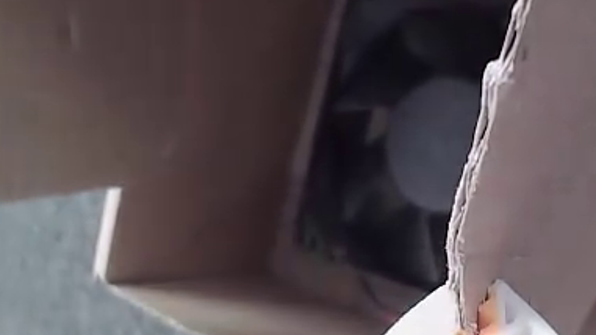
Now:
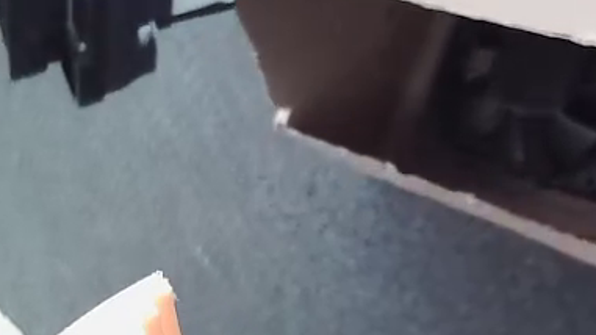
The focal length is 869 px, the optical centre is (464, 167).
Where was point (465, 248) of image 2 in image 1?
out of view
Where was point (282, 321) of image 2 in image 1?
out of view
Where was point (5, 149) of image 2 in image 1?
out of view
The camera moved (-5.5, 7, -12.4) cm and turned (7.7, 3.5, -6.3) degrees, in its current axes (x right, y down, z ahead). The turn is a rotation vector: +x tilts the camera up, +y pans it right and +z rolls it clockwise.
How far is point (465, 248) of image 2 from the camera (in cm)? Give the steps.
In image 1: out of view, so can't triangulate
Depth: about 41.1 cm
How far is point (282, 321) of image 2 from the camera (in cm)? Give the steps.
In image 1: out of view, so can't triangulate
Depth: about 43.2 cm
